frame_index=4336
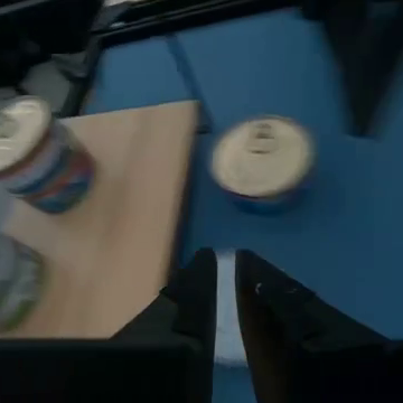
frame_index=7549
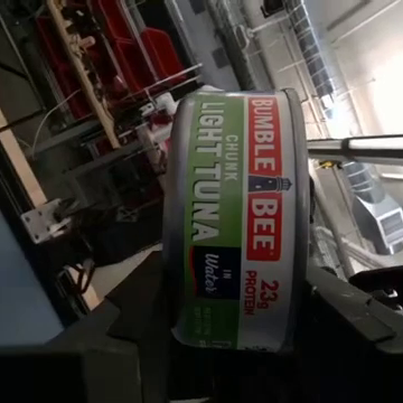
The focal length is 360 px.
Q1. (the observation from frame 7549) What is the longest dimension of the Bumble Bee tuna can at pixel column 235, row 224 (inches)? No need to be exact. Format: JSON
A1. {"estimate_in": 3}

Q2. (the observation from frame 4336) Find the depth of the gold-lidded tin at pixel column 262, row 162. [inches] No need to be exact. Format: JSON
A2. {"estimate_in": 12}

